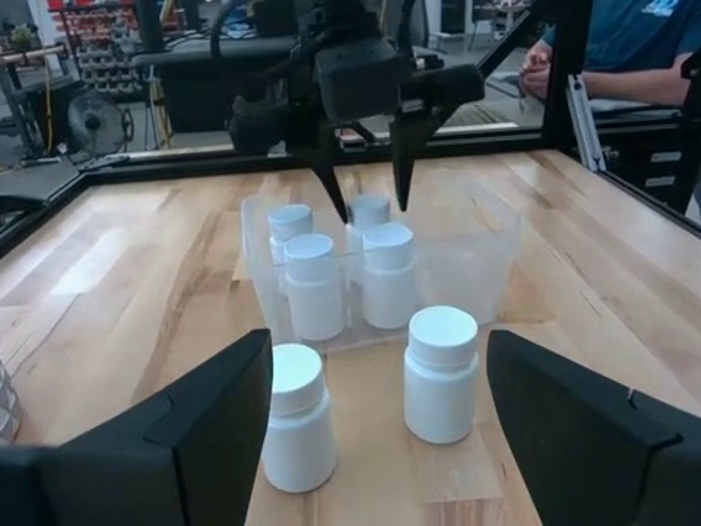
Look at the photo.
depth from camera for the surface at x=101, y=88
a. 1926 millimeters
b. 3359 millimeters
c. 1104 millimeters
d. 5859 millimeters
b. 3359 millimeters
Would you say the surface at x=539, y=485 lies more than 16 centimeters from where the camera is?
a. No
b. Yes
a. No
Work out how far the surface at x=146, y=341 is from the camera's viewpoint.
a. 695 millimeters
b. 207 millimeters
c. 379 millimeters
c. 379 millimeters
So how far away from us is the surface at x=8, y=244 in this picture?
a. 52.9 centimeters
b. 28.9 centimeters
a. 52.9 centimeters
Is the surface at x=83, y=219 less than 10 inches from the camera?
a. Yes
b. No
b. No
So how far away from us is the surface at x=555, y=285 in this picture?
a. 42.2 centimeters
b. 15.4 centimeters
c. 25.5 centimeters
a. 42.2 centimeters
